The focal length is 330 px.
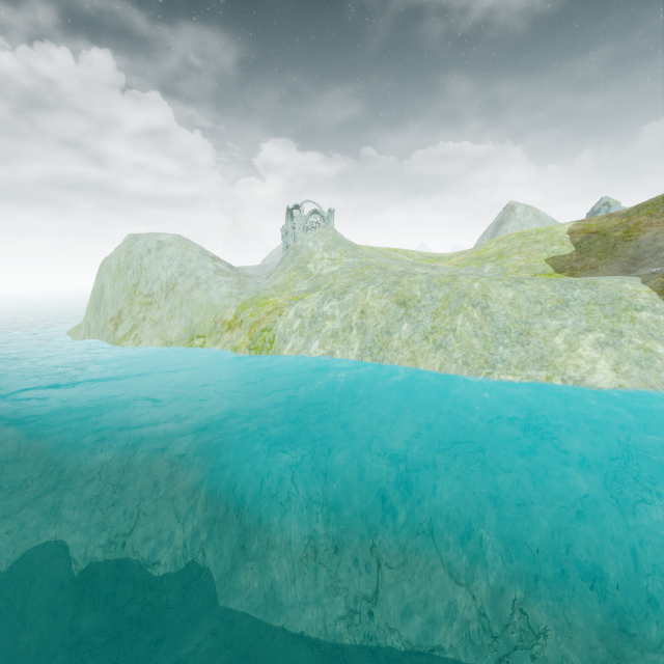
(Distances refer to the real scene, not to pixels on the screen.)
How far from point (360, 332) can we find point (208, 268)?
582 inches

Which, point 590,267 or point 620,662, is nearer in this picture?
point 620,662

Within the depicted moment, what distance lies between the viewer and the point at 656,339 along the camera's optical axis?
12.1 metres

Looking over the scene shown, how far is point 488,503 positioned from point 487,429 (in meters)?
2.47

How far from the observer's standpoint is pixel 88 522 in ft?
47.3

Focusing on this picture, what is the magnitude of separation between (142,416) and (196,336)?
19.7 feet

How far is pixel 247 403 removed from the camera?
16844 millimetres

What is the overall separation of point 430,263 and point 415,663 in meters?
23.6

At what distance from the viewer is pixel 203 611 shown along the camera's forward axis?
37.3 feet

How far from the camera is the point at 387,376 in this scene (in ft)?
49.3

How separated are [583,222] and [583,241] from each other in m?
4.27

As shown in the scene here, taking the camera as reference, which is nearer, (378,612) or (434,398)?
(378,612)

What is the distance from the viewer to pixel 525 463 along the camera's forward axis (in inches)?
403

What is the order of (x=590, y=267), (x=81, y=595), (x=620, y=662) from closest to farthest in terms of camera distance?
(x=620, y=662) → (x=81, y=595) → (x=590, y=267)

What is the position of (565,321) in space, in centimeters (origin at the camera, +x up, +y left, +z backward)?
(45, -965, -1369)

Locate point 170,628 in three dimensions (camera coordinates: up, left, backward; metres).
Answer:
(-10.69, 5.82, -11.98)

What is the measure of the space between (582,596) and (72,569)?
17816 millimetres

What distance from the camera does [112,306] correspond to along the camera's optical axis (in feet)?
87.0

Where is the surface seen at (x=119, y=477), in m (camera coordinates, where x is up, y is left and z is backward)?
(-7.06, 10.27, -16.08)

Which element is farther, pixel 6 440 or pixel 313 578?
pixel 6 440

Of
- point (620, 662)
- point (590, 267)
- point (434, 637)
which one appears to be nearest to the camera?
point (620, 662)

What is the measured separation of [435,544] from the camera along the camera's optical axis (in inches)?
401

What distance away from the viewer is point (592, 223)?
2378 centimetres
